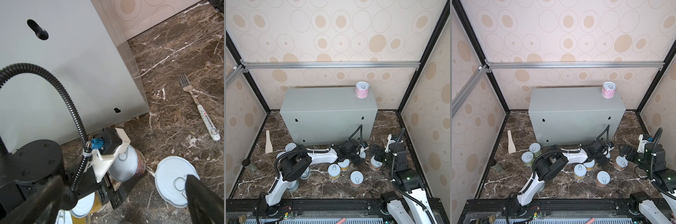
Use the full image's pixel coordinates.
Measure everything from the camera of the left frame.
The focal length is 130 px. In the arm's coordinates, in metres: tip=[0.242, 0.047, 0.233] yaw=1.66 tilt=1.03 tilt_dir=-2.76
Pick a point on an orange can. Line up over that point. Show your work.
Orange can: pixel (173, 180)
Going straight down, the gripper lands at: (162, 182)
Error right in the picture ≈ 0.020 m
Error up in the picture ≈ 0.003 m
Picture right, in the arm's axes = (cos(yaw), sin(yaw)) = (cos(1.66), sin(1.66)) = (-0.089, 0.996)
Picture up, in the arm's axes = (-sin(yaw), cos(yaw)) = (-0.996, -0.089)
Move = error right × picture right + error up × picture up = 0.020 × (-0.089, 0.996) + 0.003 × (-0.996, -0.089) = (-0.005, 0.020) m
Target = tip + move = (0.242, 0.047) + (-0.005, 0.020) = (0.237, 0.067) m
Distance to move = √((-0.005)² + 0.020²) = 0.021 m
Lined up already (within 0.02 m)? 0.021 ≥ 0.02, so no
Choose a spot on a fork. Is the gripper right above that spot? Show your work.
Fork: pixel (199, 108)
Going straight down, the gripper lands at: (162, 182)
Error right in the picture ≈ 0.098 m
Error up in the picture ≈ 0.144 m
Picture right, in the arm's axes = (cos(yaw), sin(yaw)) = (cos(1.66), sin(1.66)) = (-0.089, 0.996)
Picture up, in the arm's axes = (-sin(yaw), cos(yaw)) = (-0.996, -0.089)
Move = error right × picture right + error up × picture up = 0.098 × (-0.089, 0.996) + 0.144 × (-0.996, -0.089) = (-0.152, 0.085) m
Target = tip + move = (0.242, 0.047) + (-0.152, 0.085) = (0.090, 0.132) m
Distance to move = √((-0.152)² + 0.085²) = 0.174 m
Lined up (within 0.02 m)? 0.174 ≥ 0.02, so no
